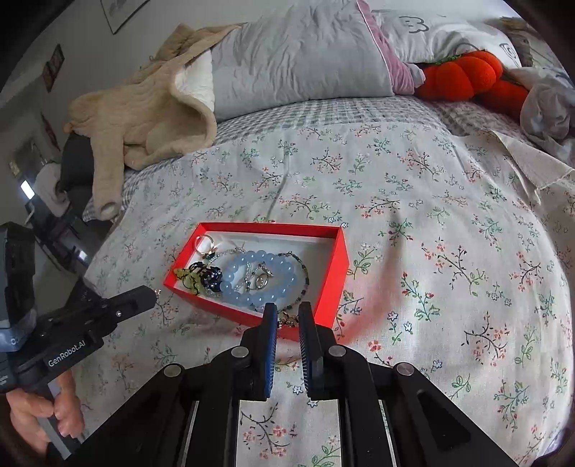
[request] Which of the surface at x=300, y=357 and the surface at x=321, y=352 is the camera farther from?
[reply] the surface at x=300, y=357
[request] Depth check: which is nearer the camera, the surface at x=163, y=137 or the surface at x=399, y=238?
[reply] the surface at x=399, y=238
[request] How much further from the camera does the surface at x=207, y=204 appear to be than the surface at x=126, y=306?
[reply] 274 millimetres
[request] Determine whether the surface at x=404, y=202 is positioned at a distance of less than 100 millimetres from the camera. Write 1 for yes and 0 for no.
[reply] 0
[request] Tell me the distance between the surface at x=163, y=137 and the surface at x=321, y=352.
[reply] 908 millimetres
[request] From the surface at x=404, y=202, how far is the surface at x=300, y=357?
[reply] 225 millimetres
